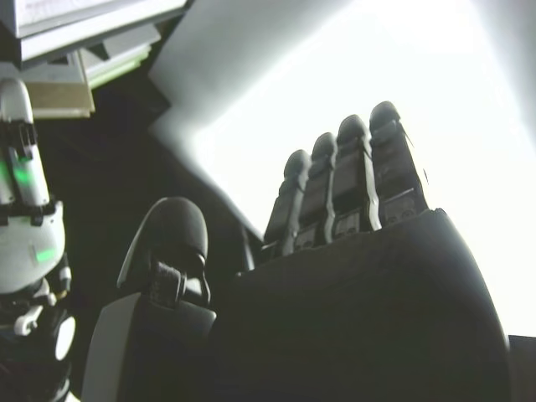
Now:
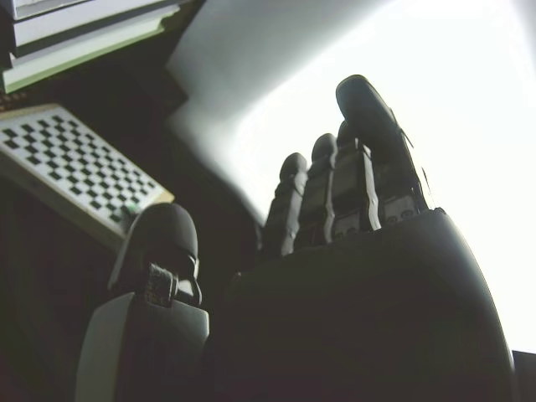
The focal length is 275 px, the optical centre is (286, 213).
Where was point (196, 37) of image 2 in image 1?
[177, 47]
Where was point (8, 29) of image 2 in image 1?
[14, 46]
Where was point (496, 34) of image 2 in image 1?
[449, 40]
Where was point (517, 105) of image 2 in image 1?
[472, 102]
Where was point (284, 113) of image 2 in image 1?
[264, 117]
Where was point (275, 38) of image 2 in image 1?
[252, 47]
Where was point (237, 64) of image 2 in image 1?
[218, 71]
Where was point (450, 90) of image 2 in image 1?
[413, 90]
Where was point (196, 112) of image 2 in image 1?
[179, 118]
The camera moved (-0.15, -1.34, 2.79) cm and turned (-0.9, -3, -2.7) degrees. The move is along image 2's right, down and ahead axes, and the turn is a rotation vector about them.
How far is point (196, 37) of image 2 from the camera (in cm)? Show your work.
Match in image 1: (177, 47)
Lens distortion: small
Without the rotation = (177, 47) rotated by (0.9, 3, 2.7) degrees = (200, 40)
Shift in x = 200 − 196 = 4 px, too small to triangulate
Depth by eye ≈ 48.3 cm
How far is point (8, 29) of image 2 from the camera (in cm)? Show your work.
Match in image 1: (14, 46)
Lens distortion: too large to triangulate
Depth by eye ≈ 15.9 cm
